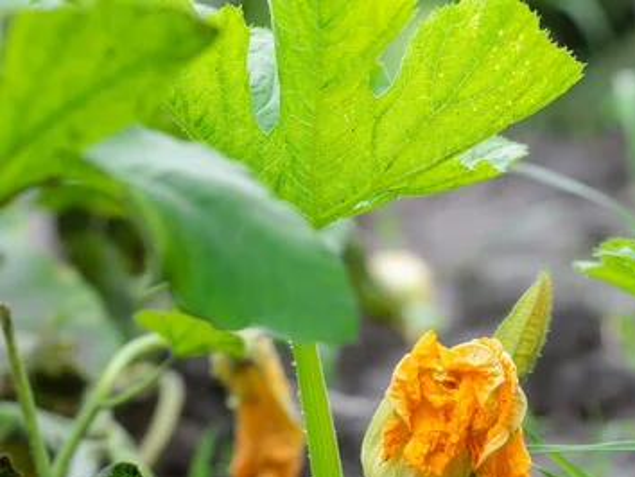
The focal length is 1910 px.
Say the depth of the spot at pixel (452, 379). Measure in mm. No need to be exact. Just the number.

696

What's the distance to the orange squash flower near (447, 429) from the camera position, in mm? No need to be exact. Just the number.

689

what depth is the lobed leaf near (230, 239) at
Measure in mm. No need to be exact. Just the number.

553

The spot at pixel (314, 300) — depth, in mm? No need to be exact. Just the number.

552

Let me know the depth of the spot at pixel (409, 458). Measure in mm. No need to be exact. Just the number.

687

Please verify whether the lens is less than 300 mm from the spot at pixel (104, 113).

no

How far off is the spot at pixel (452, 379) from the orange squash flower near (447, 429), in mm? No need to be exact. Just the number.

20

